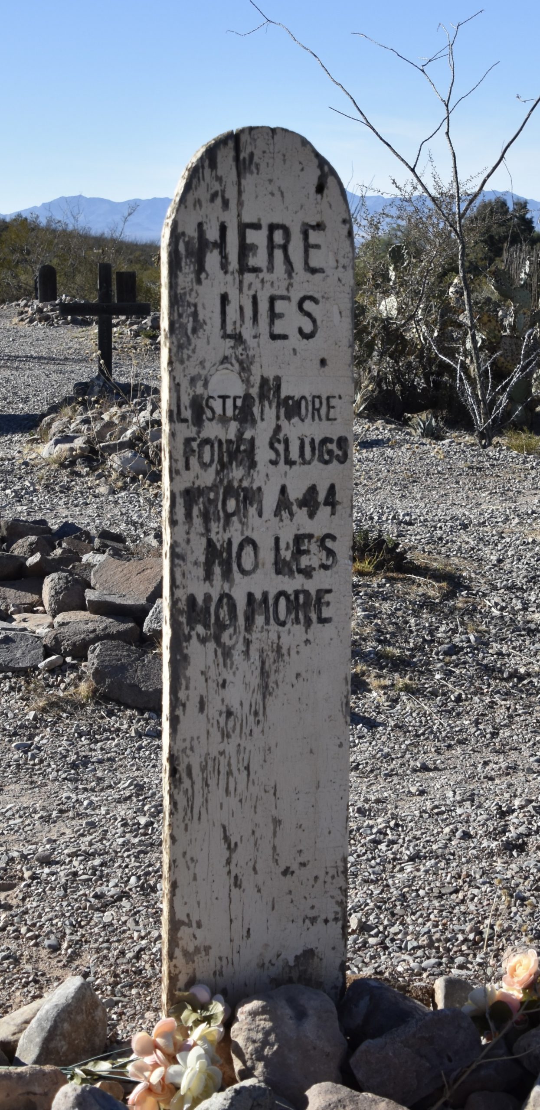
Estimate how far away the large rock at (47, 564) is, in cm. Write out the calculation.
Edges: (25, 567), (78, 558)
Physical span ≈ 32.1 cm
Span in the image = √((78 - 25)² + (567 - 558)²) = 54 px
Focal length ≈ 980 px
Depth = focal length · physical span / span in the image = 980 · 32.1 / 54 = 582.6 cm
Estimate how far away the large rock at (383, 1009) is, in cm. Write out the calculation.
Edges: (349, 1044), (425, 1006)
Physical span ≈ 17.9 cm
Span in the image = √((425 - 349)² + (1044 - 1006)²) = 85 px
Depth = focal length · physical span / span in the image = 980 · 17.9 / 85 = 206.4 cm
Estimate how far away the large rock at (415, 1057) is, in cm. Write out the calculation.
Edges: (359, 1085), (477, 1031)
Physical span ≈ 25.1 cm
Span in the image = √((477 - 359)² + (1085 - 1031)²) = 130 px
Depth = focal length · physical span / span in the image = 980 · 25.1 / 130 = 189.2 cm
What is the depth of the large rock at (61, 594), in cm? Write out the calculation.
Edges: (54, 572), (53, 618)
Physical span ≈ 24.6 cm
Span in the image = √((54 - 53)² + (618 - 572)²) = 46 px
Depth = focal length · physical span / span in the image = 980 · 24.6 / 46 = 524.1 cm
